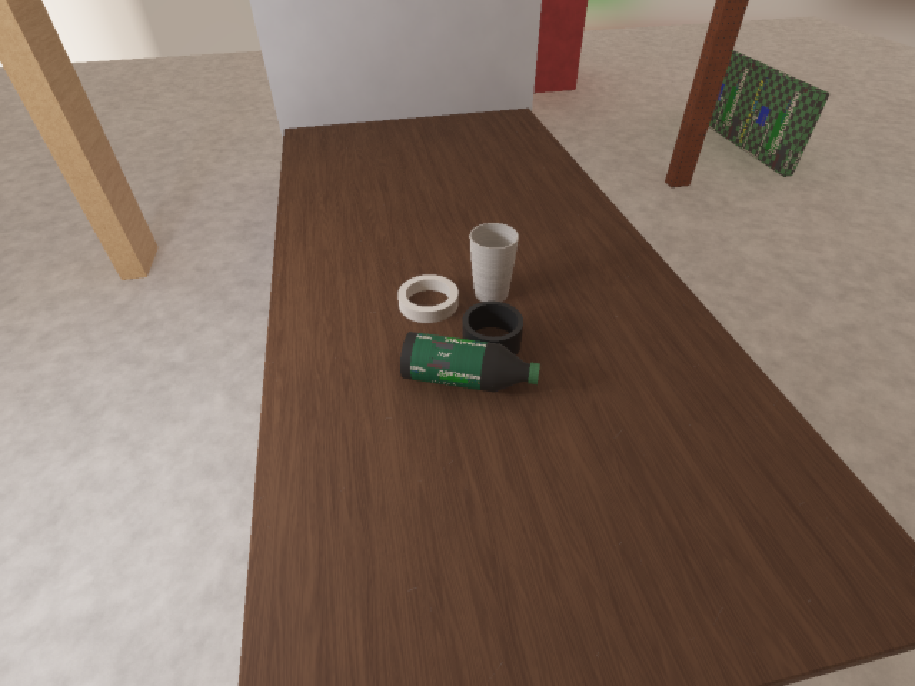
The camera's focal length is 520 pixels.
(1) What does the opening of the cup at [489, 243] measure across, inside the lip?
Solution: About 74 millimetres.
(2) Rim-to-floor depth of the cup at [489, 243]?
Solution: About 112 millimetres.
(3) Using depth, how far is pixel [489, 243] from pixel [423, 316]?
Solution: About 171 millimetres.
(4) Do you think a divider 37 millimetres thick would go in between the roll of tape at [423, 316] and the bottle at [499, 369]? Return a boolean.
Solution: True
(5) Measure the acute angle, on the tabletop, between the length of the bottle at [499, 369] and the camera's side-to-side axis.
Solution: About 12°.
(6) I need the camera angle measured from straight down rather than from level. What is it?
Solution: About 47°.
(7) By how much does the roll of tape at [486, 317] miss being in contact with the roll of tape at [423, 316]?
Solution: About 47 millimetres.
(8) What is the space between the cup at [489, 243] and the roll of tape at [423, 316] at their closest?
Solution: About 30 millimetres.
